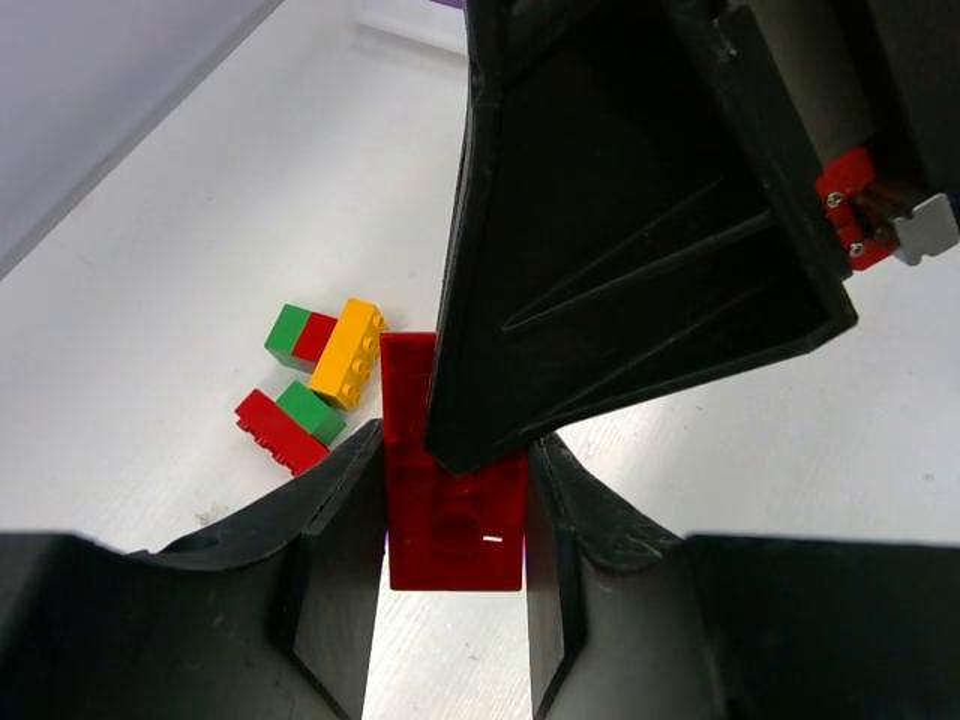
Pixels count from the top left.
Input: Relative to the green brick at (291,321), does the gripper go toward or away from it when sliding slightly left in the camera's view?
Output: toward
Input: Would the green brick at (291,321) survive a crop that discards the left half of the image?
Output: no
